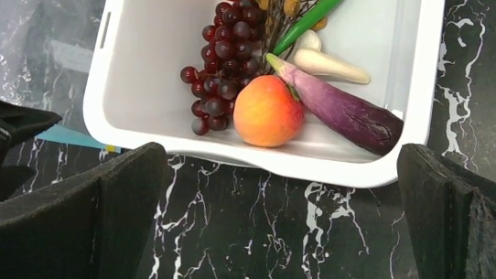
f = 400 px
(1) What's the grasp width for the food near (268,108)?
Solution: Approximately 6.6cm.
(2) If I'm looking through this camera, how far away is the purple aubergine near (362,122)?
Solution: 37.0cm or so.
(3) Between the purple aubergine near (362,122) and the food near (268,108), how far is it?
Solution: Roughly 9.0cm.
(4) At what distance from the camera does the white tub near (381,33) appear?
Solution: That's 42.3cm.
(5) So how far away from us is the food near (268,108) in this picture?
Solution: It's 37.9cm away.
